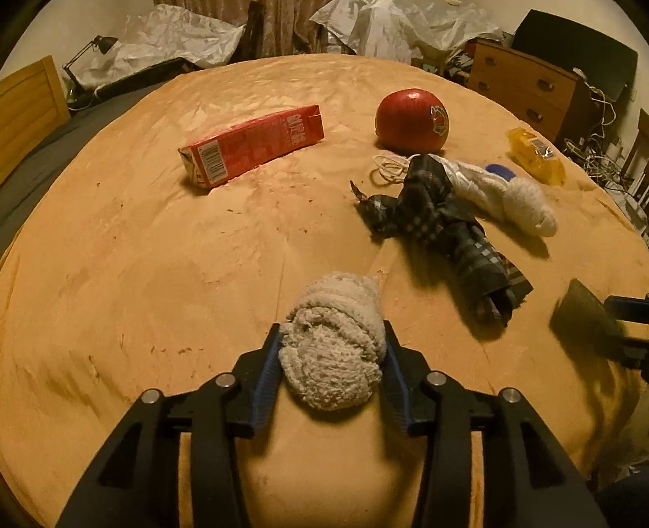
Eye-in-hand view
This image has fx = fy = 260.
Operator: Going by depth from the camera, is the flattened red drink carton seen at (x=251, y=145) the nearer one relative to the point at (x=358, y=81)?
Robot: yes
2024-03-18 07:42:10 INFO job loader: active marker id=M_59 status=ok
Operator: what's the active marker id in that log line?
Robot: the active marker id is M_59.
Operator: how far away is the tan-covered round worktop seen at (x=138, y=264) from the camera in this shot
No need to be exact.
Robot: 14 centimetres
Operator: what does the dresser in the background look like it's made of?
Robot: brown wood
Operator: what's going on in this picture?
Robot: a black gripper holds a rolled-up whitish cloth over a round tan-covered table with a red box, a red ball-like object, a dark plaid cloth bundle and a few other things on it.
Operator: Now determine: the point at (x=463, y=234) or the point at (x=516, y=233), which is farther from the camera?
Robot: the point at (x=516, y=233)
